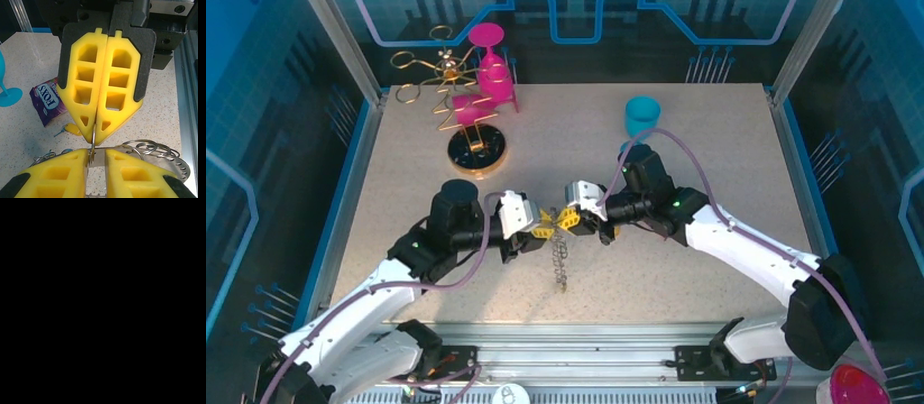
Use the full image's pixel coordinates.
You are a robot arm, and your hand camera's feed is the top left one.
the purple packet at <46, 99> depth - 15.8 in
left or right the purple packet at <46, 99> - Left
